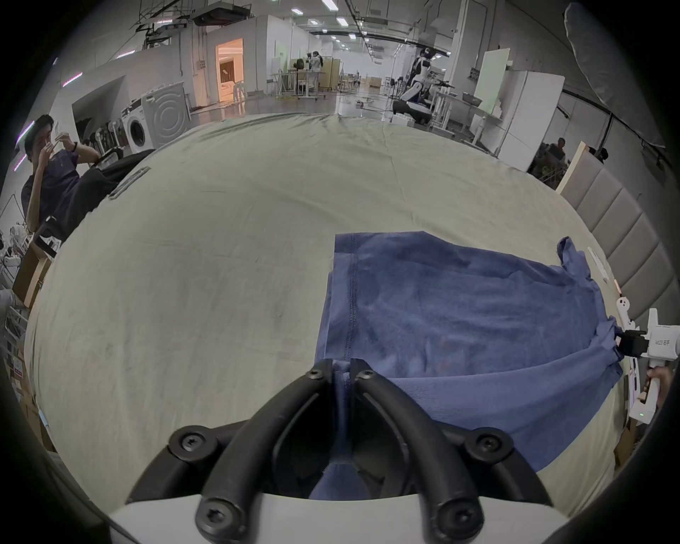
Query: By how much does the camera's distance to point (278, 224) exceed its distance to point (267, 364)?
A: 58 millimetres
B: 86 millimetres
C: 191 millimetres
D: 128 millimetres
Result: B
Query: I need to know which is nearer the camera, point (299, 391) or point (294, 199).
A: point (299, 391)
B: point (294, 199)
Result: A
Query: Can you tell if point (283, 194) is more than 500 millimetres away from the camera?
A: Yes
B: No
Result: B
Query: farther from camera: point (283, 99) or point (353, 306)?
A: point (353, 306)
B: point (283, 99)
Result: B
